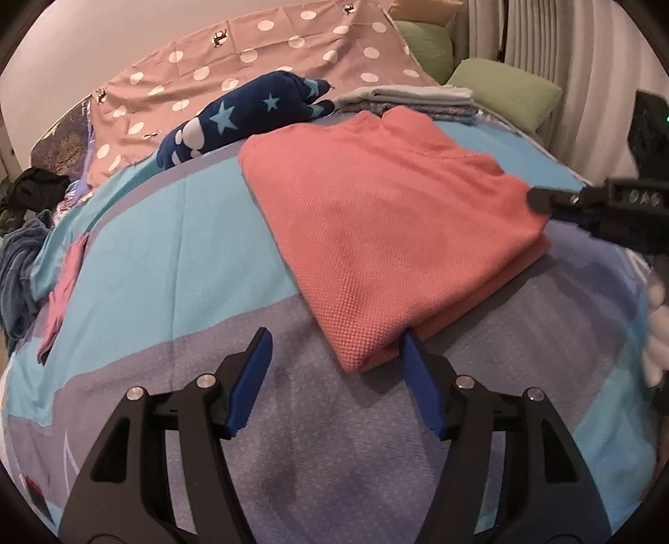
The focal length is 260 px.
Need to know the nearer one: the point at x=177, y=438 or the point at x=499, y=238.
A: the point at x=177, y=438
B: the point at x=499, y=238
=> A
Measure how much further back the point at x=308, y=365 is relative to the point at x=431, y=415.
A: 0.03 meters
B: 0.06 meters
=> B
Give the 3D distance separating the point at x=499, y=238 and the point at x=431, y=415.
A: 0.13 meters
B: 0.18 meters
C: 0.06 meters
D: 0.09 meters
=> A
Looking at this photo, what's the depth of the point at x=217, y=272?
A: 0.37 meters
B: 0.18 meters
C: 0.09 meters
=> B
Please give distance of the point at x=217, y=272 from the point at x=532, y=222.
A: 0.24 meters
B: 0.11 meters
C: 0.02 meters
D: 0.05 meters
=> A
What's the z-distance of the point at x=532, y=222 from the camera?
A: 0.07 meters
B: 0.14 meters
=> B
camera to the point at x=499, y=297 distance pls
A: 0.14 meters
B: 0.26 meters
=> A
